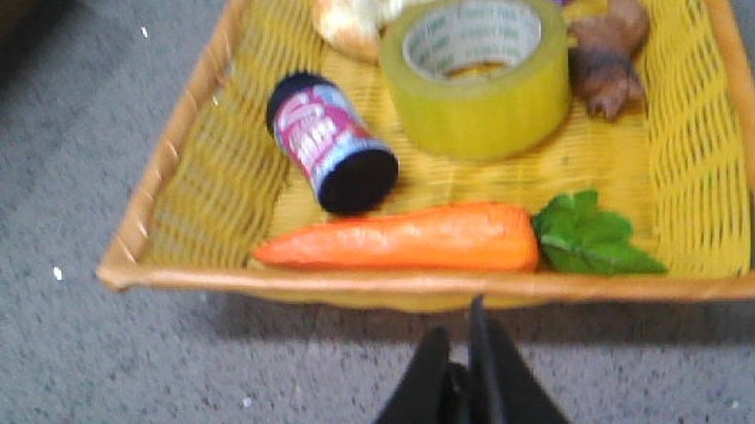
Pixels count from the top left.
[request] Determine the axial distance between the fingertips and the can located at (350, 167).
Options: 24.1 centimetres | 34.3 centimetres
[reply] 24.1 centimetres
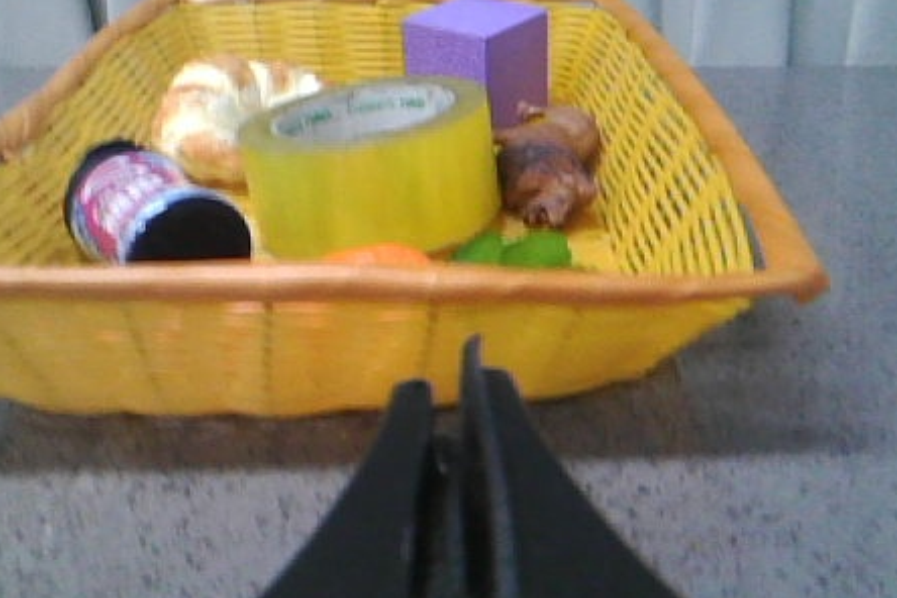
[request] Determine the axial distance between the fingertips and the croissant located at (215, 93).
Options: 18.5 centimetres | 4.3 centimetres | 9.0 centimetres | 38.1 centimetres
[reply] 38.1 centimetres
